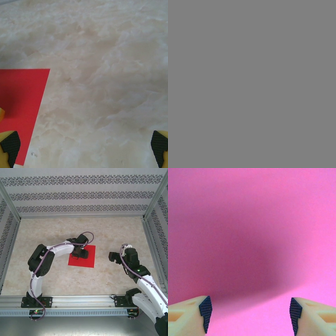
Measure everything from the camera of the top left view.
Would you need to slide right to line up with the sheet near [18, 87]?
no
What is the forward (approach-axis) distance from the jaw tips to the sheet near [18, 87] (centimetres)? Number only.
21.4
